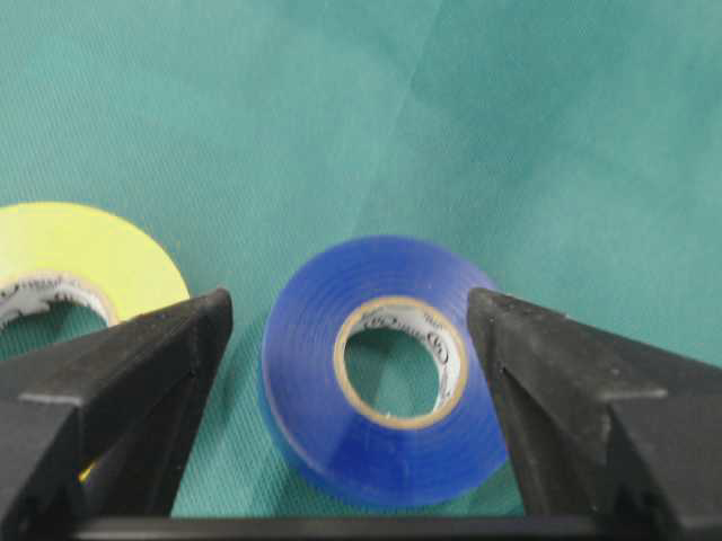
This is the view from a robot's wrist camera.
- farther from lens, the point at <607, 455> or the point at <51, 76>: point at <51, 76>
- farther from camera (the yellow tape vs the point at <670, 194>): point at <670, 194>
- the point at <498, 260> distance to camera (centimetres): 23.7
- pixel of the blue tape: <384, 378>
